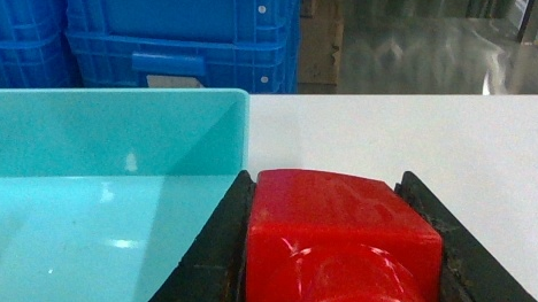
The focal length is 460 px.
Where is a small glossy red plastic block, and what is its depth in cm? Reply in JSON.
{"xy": [345, 260], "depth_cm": 6.9}
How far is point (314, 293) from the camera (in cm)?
6.3
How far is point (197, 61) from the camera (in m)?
0.640
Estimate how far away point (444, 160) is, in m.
0.516
